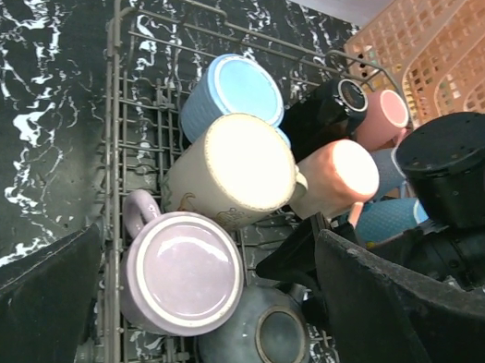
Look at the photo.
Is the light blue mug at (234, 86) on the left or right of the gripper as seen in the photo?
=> right
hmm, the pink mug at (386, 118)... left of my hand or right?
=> right
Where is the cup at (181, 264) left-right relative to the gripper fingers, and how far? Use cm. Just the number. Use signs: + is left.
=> 2.2
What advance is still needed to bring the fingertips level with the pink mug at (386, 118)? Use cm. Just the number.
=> 30.0
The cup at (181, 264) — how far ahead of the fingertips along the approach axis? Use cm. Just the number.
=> 5.9
